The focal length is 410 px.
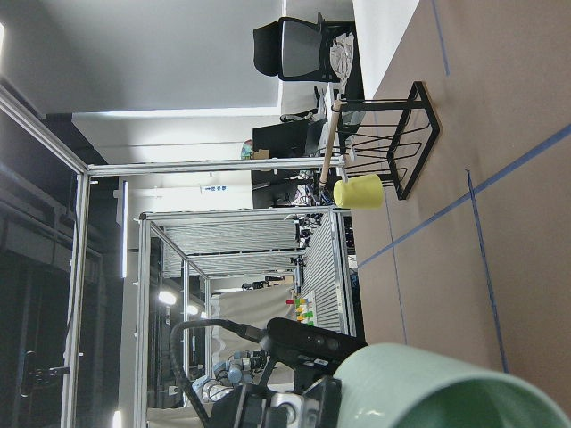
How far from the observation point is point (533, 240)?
0.490 m

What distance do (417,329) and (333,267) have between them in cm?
119.1

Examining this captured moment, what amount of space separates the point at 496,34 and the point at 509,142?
14.6cm

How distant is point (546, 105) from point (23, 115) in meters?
1.227

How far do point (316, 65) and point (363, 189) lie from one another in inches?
109.23

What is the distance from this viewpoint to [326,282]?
7.618 feet

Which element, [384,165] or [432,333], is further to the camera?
[384,165]

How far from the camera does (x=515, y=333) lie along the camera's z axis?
21.11 inches

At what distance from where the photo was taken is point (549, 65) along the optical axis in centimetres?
44.8

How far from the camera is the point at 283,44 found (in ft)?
10.735

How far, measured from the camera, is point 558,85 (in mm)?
437

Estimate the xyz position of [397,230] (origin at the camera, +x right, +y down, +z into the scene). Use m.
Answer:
(0.261, 0.042, 0.971)

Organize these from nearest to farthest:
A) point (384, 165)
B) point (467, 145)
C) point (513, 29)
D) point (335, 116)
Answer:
point (513, 29)
point (467, 145)
point (335, 116)
point (384, 165)

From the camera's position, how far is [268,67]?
133.77 inches

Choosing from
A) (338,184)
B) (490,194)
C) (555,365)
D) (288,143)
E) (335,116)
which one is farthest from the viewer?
(288,143)

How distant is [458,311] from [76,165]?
49.19 inches

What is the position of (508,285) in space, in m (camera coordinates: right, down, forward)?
(0.294, 0.097, 0.546)

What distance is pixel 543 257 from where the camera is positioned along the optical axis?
47.4 cm

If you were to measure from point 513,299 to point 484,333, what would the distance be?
0.099 meters

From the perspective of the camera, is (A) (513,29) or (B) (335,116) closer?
(A) (513,29)

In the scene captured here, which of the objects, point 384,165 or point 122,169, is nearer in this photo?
point 384,165

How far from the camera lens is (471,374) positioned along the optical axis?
0.222 metres

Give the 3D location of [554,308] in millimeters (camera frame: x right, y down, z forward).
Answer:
(300, 108, 461)
